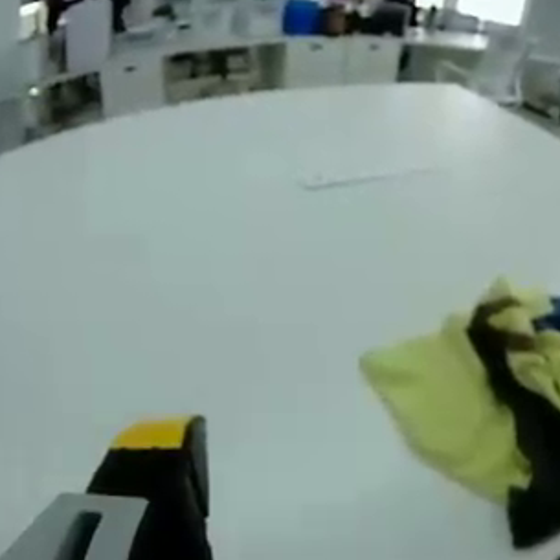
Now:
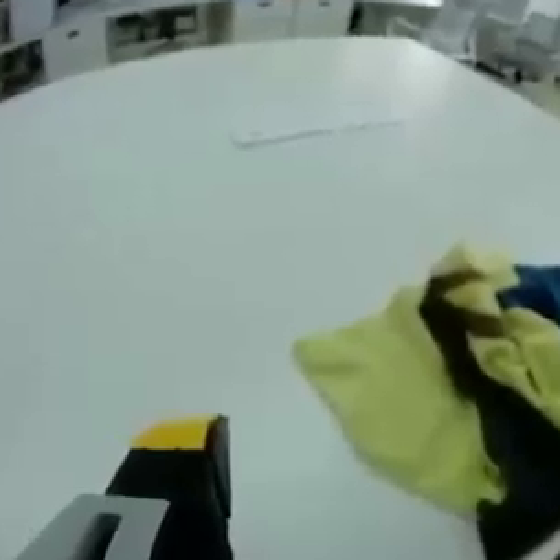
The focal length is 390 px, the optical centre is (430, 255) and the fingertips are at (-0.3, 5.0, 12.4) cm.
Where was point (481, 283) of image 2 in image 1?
[519, 309]
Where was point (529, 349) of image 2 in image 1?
[557, 363]
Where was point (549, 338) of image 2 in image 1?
out of view
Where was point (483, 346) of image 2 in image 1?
[518, 359]
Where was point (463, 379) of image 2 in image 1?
[501, 387]
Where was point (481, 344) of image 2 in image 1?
[516, 358]
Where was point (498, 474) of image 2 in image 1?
[528, 466]
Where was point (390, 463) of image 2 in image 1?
[437, 456]
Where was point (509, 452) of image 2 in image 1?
[539, 448]
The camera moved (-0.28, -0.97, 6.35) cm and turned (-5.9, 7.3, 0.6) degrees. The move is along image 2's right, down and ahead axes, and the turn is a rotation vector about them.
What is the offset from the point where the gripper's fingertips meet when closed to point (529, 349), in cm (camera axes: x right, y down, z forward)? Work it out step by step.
In image 1: (557, 363)
Lens distortion: too large to triangulate
Depth by eye ≈ 27.1 cm
Right of the camera ≈ 7.2 cm
Down from the camera ≈ 6.9 cm
From the fingertips = (right, down, depth) − fingertips = (7.2, 6.9, 27.1) − (-0.3, 5.0, 12.4) = (7.5, 1.9, 14.7) cm
Between the fingers? no
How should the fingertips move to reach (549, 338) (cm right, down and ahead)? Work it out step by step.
In image 1: out of view, so can't triangulate
Depth by eye ≈ 27.4 cm
Right of the camera ≈ 8.8 cm
Down from the camera ≈ 6.2 cm
From the fingertips = (right, down, depth) − fingertips = (8.8, 6.2, 27.4) − (-0.3, 5.0, 12.4) = (9.1, 1.2, 15.0) cm
Between the fingers? no
